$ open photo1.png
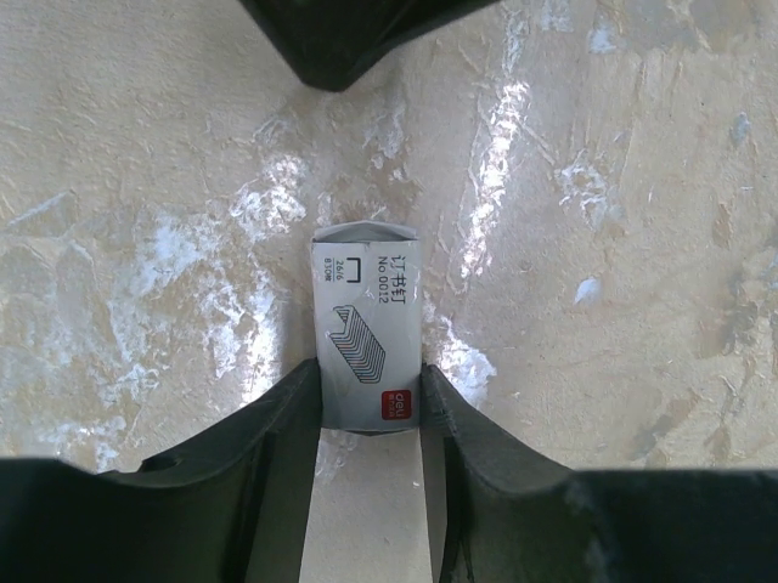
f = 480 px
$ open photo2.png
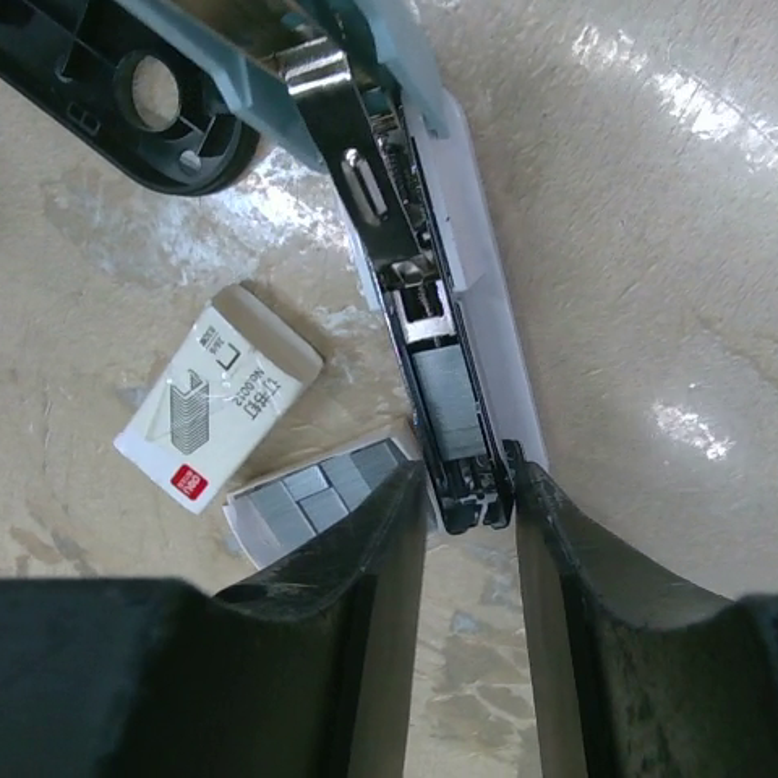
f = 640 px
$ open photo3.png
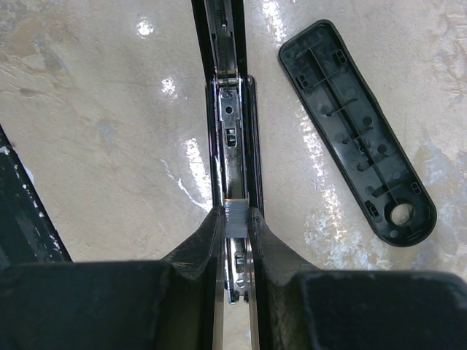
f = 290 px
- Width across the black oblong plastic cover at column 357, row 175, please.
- About 4.0 centimetres
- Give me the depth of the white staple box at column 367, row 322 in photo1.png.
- About 13.1 centimetres
